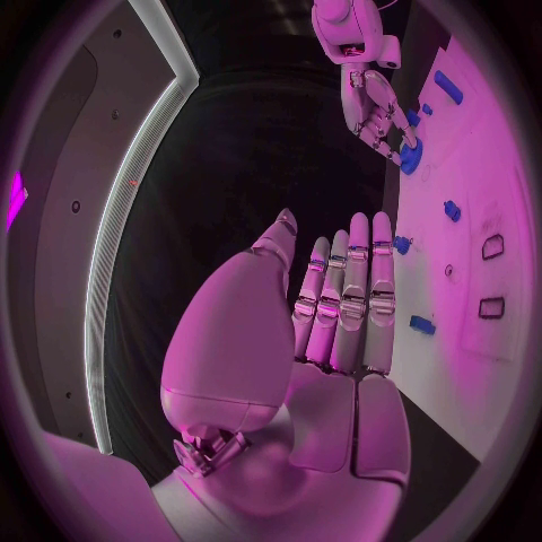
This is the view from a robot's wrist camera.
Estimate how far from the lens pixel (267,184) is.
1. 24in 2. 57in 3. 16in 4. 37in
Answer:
1
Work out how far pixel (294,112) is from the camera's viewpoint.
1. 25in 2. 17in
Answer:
1
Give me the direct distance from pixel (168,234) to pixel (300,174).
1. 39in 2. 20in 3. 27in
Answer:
3
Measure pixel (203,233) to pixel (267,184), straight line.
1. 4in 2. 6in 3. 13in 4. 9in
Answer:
3
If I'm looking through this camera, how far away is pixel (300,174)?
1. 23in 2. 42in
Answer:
1
